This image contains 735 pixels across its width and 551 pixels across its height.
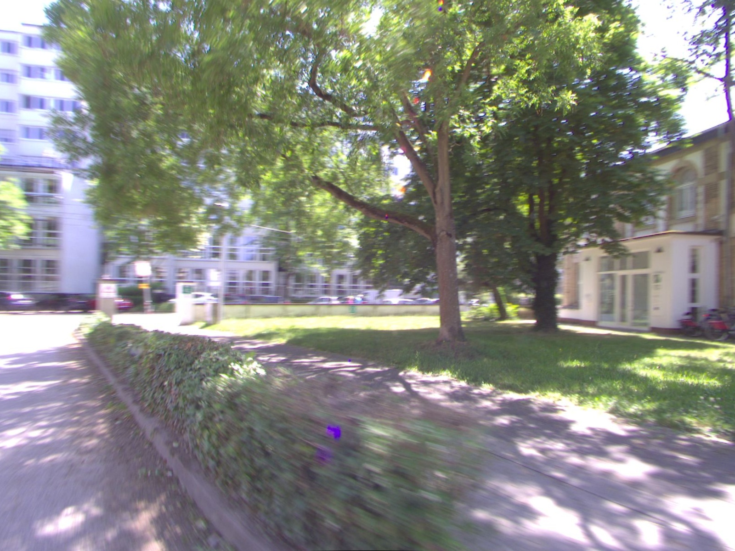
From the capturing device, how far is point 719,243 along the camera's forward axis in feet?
57.1

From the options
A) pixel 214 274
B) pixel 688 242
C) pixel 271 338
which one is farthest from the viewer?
pixel 214 274

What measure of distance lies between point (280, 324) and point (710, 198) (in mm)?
17540

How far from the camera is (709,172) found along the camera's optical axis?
706 inches

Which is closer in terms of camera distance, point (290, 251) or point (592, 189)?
point (592, 189)

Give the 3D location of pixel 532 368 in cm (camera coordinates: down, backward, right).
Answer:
(156, -781, 285)

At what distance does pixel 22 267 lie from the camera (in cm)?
3843

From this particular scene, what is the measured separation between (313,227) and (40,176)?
3642cm

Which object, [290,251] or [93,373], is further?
[290,251]

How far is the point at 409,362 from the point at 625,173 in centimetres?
945

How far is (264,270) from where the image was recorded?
5140 centimetres

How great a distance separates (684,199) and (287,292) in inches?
1339

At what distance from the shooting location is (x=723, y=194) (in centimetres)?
1741

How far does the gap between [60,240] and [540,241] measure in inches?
1604

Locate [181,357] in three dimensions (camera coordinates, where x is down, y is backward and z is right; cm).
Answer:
(78, -446, -185)

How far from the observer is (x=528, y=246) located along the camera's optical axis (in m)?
13.6

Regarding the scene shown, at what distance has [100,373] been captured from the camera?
793 centimetres

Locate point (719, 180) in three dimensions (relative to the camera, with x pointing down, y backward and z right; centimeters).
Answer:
(-351, -1756, 1355)

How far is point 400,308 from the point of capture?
89.0ft

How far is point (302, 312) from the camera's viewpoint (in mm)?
23069

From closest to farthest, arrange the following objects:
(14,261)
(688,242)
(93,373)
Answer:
1. (93,373)
2. (688,242)
3. (14,261)

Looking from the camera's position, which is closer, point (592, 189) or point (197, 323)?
point (592, 189)

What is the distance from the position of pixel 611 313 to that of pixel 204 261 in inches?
1618
